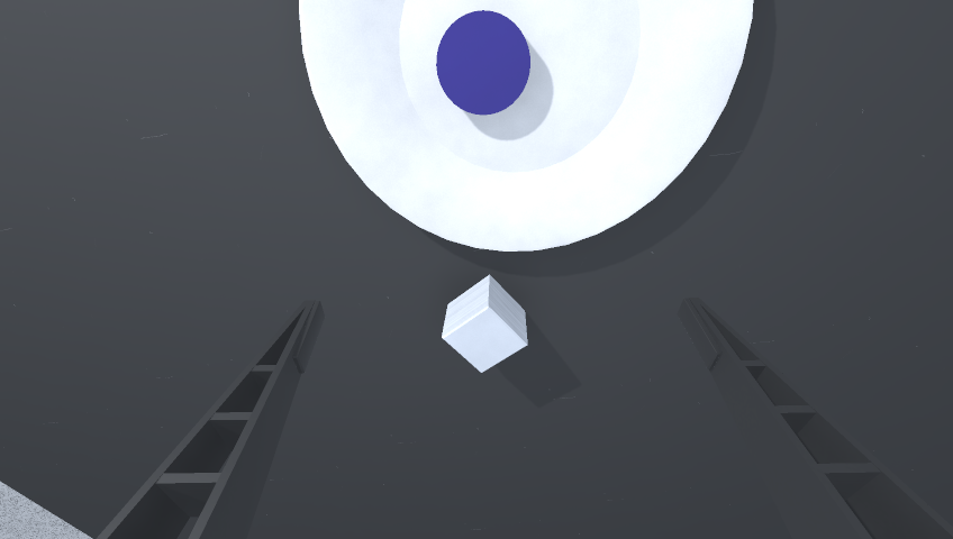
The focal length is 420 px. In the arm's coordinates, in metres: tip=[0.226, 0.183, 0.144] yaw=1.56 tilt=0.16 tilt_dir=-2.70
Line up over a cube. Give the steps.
Cube: at (486, 325)
Spot straight below the gripper: (501, 141)
Gap right in the image ≈ -0.007 m
Gap up in the image ≈ -0.130 m
Image right, in the arm's axes = (cos(yaw), sin(yaw)) = (cos(1.56), sin(1.56)) = (0.011, 1.000)
Image up, in the arm's axes = (-sin(yaw), cos(yaw)) = (-1.000, 0.011)
Move = gap right * image right + gap up * image up = -0.007 * (0.011, 1.000) + (-0.130) * (-1.000, 0.011) = (0.130, -0.008) m
New position = tip + move = (0.226, 0.183) + (0.130, -0.008) = (0.356, 0.175) m
Length of the move = sqrt(0.130^2 + (-0.008)^2) = 0.130 m
Already lined up (within 0.02 m)? 0.130 >= 0.02, so no
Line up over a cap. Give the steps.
Cap: at (483, 62)
Spot straight below the gripper: (501, 141)
Gap right in the image ≈ -0.013 m
Gap up in the image ≈ 0.052 m
Image right, in the arm's axes = (cos(yaw), sin(yaw)) = (cos(1.56), sin(1.56)) = (0.011, 1.000)
Image up, in the arm's axes = (-sin(yaw), cos(yaw)) = (-1.000, 0.011)
Move = gap right * image right + gap up * image up = -0.013 * (0.011, 1.000) + 0.052 * (-1.000, 0.011) = (-0.052, -0.012) m
New position = tip + move = (0.226, 0.183) + (-0.052, -0.012) = (0.174, 0.171) m
Length of the move = sqrt((-0.052)^2 + (-0.012)^2) = 0.053 m
Already lined up (within 0.02 m)? 0.053 >= 0.02, so no
